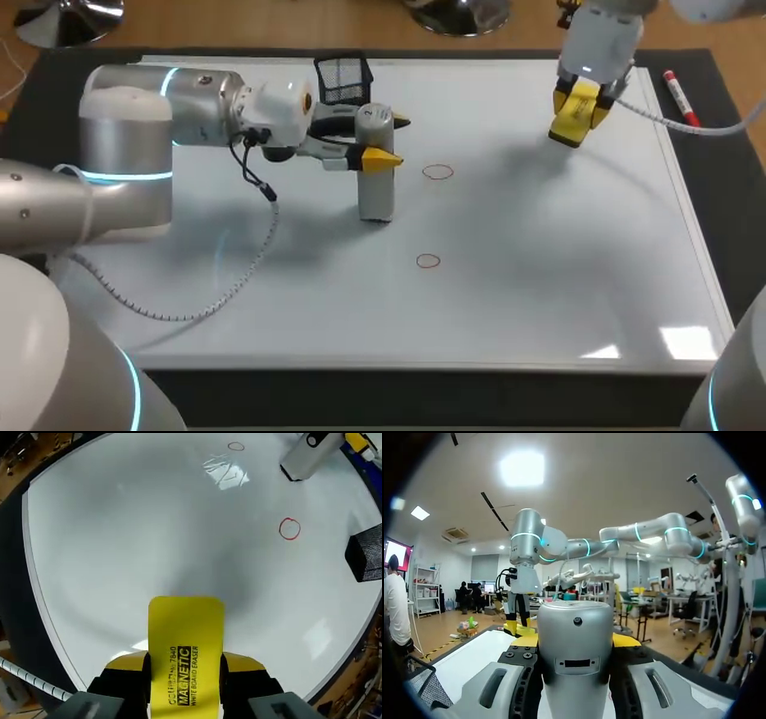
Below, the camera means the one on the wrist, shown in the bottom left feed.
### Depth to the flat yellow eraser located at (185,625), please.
103 mm

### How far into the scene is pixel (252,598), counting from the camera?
193 mm

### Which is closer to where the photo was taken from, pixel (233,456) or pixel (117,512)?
Pixel (117,512)

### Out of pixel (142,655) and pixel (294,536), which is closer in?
Pixel (142,655)

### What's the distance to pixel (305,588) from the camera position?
202 mm

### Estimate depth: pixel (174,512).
200 mm

